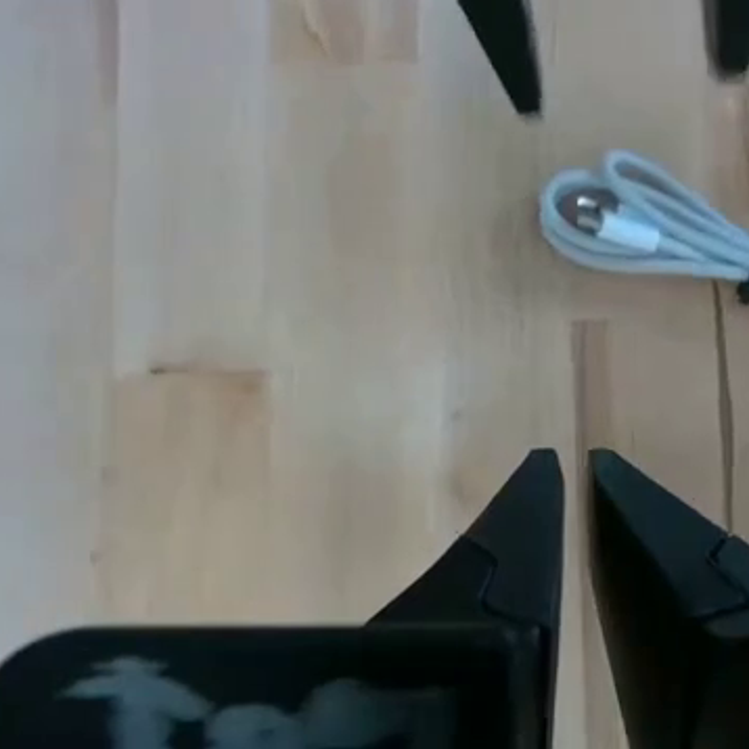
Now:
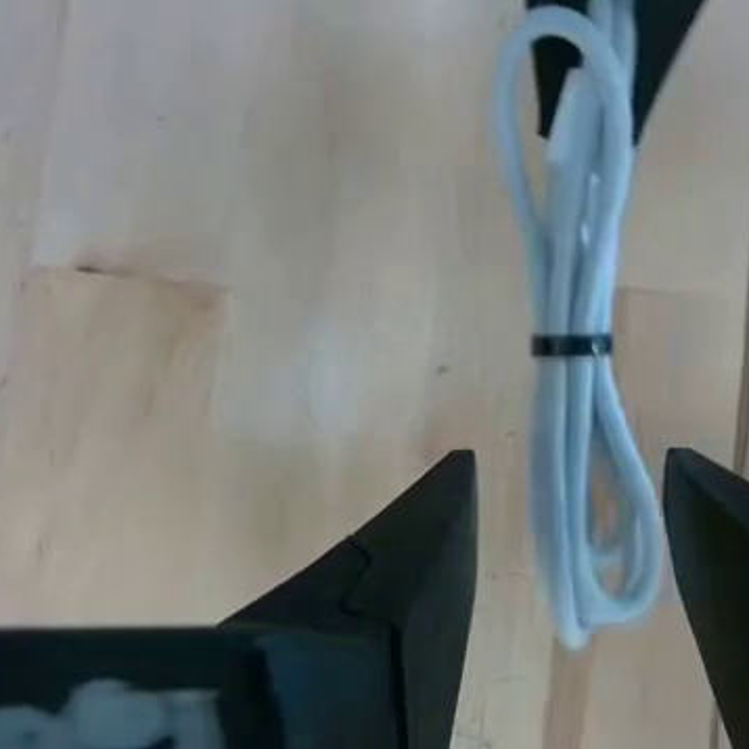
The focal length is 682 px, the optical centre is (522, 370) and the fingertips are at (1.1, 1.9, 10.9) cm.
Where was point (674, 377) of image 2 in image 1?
[660, 395]
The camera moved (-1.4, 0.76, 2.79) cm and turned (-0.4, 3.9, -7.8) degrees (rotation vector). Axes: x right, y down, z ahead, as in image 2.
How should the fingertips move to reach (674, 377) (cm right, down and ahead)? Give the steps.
In image 1: (660, 395)
Lens distortion: small
With the camera's turn undone = (660, 395) rotated by (0.4, -3.9, 7.8) degrees = (608, 405)
Disparity in x = 608 - 674 = -66 px
Pixels from centre = 608 - 522 = 86 px
Depth = (focal length * move right - pixels from centre * move ahead) / disparity = (682 * (-1.4) - 86 * 2.79) / (-66) = (-954.8 - 239.94) / (-66) = -1194.74 / (-66) = 18.1 cm
Right of the camera = (x - centre x) * depth / focal length = (674 - 522) * 18.1 / 682 = 4.0 cm
Down from the camera = (y - centre y) * depth / focal length = (377 - 370) * 18.1 / 682 = 0.2 cm
Offset = (right, down, depth) - fingertips = (4.0, 0.2, 18.1) - (1.1, 1.9, 10.9) = (2.9, -1.7, 7.2) cm
If I closed now, would that point be between the fingertips? no
